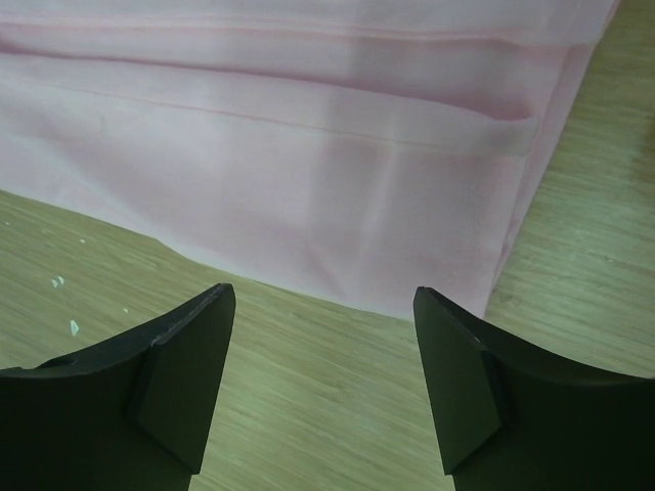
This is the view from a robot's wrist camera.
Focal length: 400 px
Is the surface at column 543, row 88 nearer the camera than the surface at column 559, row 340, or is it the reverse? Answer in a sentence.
For the surface at column 543, row 88 versus the surface at column 559, row 340, closer to the camera is the surface at column 543, row 88.
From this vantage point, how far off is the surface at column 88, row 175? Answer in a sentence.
The depth at the surface at column 88, row 175 is 26.7 cm.
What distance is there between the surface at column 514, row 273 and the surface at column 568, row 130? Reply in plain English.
Straight-line distance, the surface at column 514, row 273 to the surface at column 568, row 130: 6.7 cm.
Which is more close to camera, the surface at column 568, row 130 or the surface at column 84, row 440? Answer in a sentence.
Of the surface at column 568, row 130 and the surface at column 84, row 440, the one in front from the camera's view is the surface at column 84, row 440.
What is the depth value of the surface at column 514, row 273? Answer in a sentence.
The depth of the surface at column 514, row 273 is 19.1 cm.
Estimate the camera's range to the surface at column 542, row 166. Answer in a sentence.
The surface at column 542, row 166 appears at a camera distance of 17.1 cm.
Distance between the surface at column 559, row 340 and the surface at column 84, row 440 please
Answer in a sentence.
The straight-line distance between the surface at column 559, row 340 and the surface at column 84, row 440 is 20.0 cm.
